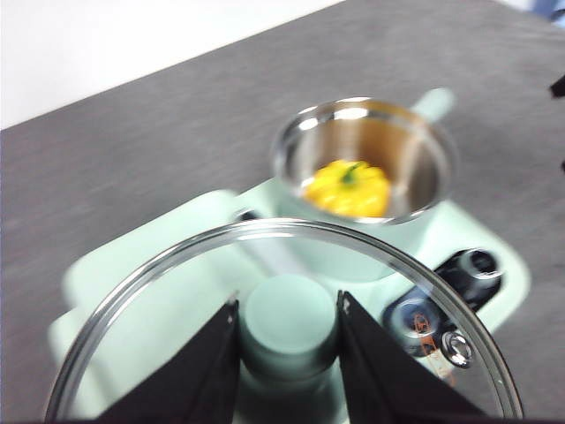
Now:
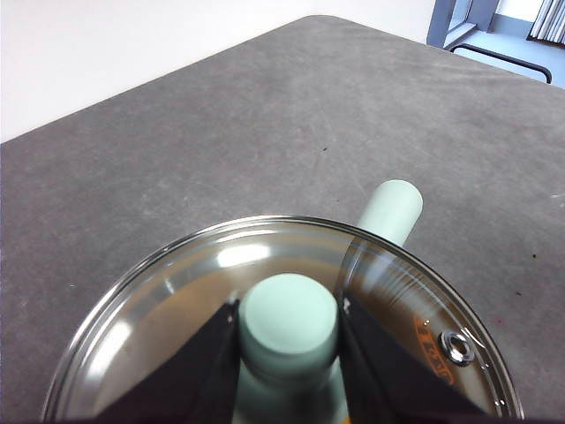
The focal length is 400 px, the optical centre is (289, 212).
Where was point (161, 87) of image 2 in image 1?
[292, 28]
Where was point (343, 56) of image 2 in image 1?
[437, 11]
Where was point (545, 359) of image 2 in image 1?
[520, 217]
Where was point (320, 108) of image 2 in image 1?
[409, 51]
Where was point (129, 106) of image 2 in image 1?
[270, 40]
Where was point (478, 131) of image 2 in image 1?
[532, 79]
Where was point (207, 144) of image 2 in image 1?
[322, 71]
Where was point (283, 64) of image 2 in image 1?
[386, 15]
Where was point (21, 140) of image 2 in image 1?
[202, 58]
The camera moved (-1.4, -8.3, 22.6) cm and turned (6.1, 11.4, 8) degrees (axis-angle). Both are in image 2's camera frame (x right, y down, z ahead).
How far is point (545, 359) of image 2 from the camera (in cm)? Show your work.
Same point in image 1: (520, 217)
Lens distortion: small
Corrected for the turn = (520, 217) rotated by (-6.1, -11.4, -8) degrees = (426, 233)
Shift in y = 233 - 359 = -126 px
Pixels from centre = 233 - 212 = 21 px
Depth = (focal length * move down - pixels from centre * move ahead) / shift = (400 * (-8.3) - 21 * 22.6) / (-126) = (-3320 - 474.6) / (-126) = -3794.6 / (-126) = 30.1 cm
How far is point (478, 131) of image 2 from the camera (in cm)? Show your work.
Same point in image 1: (532, 79)
Lens distortion: small
Corrected for the turn = (532, 79) rotated by (-6.1, -11.4, -8) degrees = (413, 111)
Shift in x = 413 - 478 = -65 px
Pixels from centre = 413 - 289 = 124 px
Depth = (focal length * move right - pixels from centre * move ahead) / shift = (400 * (-1.4) - 124 * 22.6) / (-65) = (-560 - 2802.4) / (-65) = -3362.4 / (-65) = 51.7 cm
